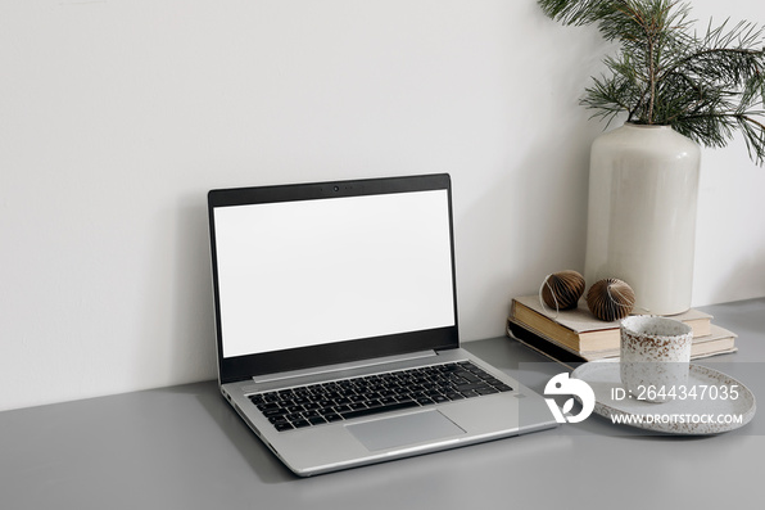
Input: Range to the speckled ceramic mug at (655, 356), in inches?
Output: 52.1 in
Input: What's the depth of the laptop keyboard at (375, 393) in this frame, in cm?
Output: 136.3 cm
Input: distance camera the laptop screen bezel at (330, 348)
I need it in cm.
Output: 142.9 cm
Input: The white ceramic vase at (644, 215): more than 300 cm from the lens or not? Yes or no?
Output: no
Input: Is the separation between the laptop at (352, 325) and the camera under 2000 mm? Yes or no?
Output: yes
